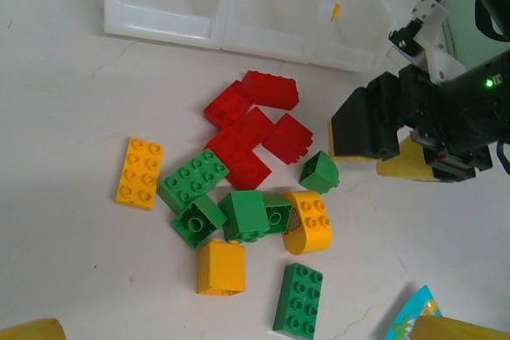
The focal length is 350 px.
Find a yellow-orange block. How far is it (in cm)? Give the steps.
Position in the image: (144, 156)
Endpoints: (122, 169), (157, 177)
Size in the image = √((157 − 122)² + (177 − 169)²) = 36 px
Actual size ≈ 3.0 cm
Depth = focal length × actual size ÷ size in the image = 350 × 3.0 ÷ 36 = 29.2 cm
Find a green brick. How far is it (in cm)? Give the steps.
Position in the image: (299, 294)
Endpoints: (292, 336), (306, 266)
Size in the image = √((306 − 292)² + (336 − 266)²) = 71 px
Actual size ≈ 6.4 cm
Depth = focal length × actual size ÷ size in the image = 350 × 6.4 ÷ 71 = 31.5 cm
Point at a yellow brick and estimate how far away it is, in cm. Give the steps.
Position in the image: (310, 231)
Endpoints: (307, 191), (307, 251)
Size in the image = 251 − 191 = 60 px
Actual size ≈ 5.9 cm
Depth = focal length × actual size ÷ size in the image = 350 × 5.9 ÷ 60 = 34.4 cm
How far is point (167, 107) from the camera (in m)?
0.349
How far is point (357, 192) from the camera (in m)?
0.416
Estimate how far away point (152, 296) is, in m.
0.280
